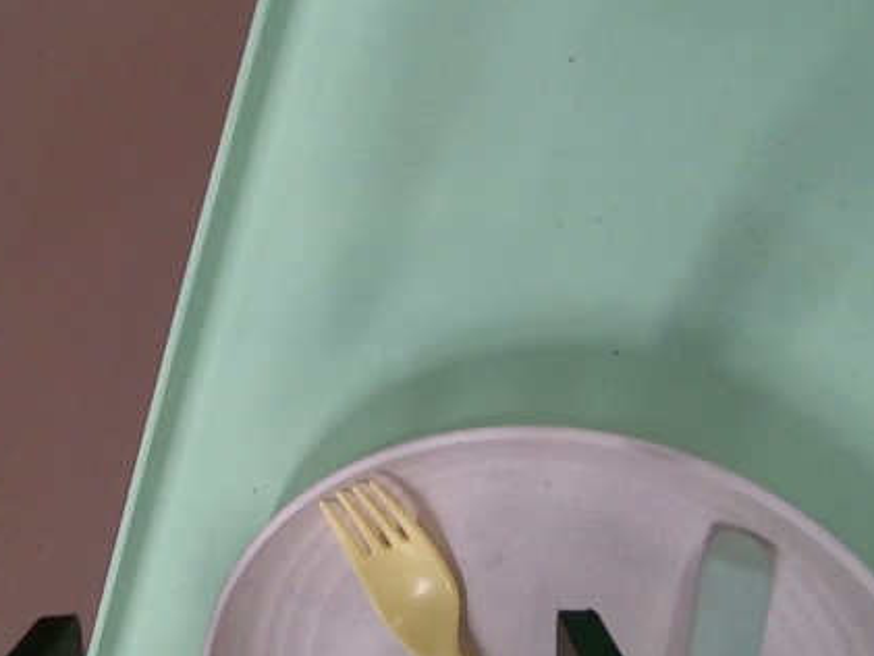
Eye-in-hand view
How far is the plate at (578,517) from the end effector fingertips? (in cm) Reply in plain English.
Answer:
The plate at (578,517) is located 8.5 centimetres from the end effector's fingertips.
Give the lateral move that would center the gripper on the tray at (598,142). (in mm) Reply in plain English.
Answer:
Centering the tool tip on the tray at (598,142) calls for a sideways translation of 66 millimetres to the right.
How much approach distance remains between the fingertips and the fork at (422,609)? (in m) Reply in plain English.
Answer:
Counting only the direction the gripper points, the fork at (422,609) is ahead of the jaw tips by 0.061 metres.
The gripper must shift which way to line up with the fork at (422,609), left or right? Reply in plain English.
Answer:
Compared with the jaws, the fork at (422,609) is off to the right.
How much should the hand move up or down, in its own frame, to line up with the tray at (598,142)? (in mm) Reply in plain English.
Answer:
The up/down move of the end effector in its own frame that lines it up with the tray at (598,142) is 102 millimetres up.
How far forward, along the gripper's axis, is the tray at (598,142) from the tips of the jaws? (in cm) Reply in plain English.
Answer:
In the pointing direction, the distance still to close between the jaws and the tray at (598,142) is 4.5 centimetres.
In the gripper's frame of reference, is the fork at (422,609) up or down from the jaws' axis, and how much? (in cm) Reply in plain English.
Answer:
In the gripper's frame, the vertical correction needed to align with the fork at (422,609) is 2.6 centimetres down.
